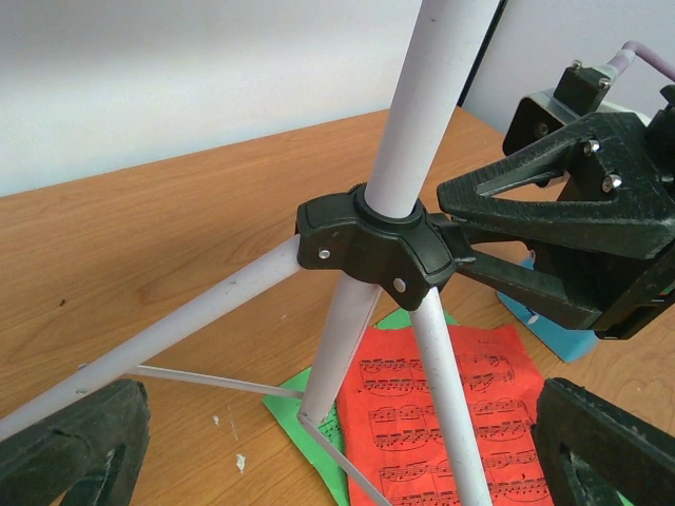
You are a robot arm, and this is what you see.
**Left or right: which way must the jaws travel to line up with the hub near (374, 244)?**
Right

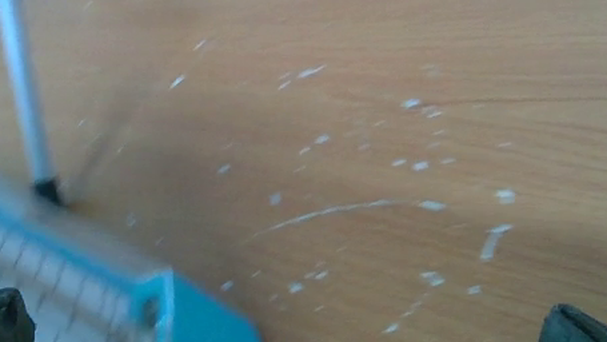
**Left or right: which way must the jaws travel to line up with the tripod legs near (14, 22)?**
Left

